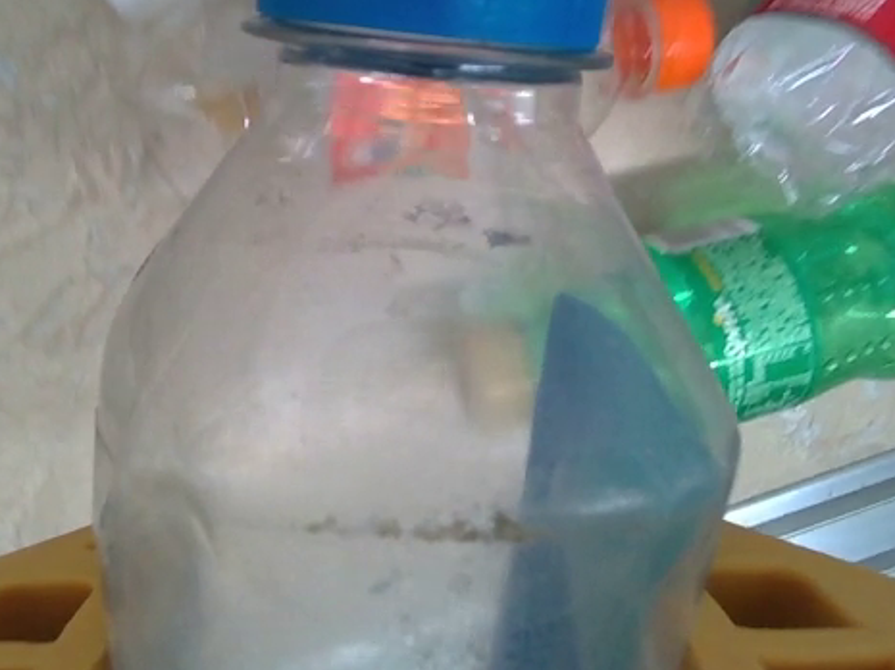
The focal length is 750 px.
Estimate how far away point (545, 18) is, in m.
0.070
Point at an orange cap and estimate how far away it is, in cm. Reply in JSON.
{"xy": [663, 27], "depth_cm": 20.6}
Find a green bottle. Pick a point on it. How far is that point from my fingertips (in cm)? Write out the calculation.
Where the fingertips would meet: at (381, 527), depth ≈ 9.4 cm
Green bottle: at (799, 305), depth ≈ 20.6 cm
Forward = object depth − fingertip depth = 20.6 − 9.4 = 11.2 cm
Right of the fingertips ≈ 11.7 cm
Down from the fingertips ≈ -2.0 cm
Distance = √(forward² + right² + down²) = √(11.2² + 11.7² + (-2.0)²) = 16.3 cm
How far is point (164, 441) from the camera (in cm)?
6.1
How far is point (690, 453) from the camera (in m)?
0.063
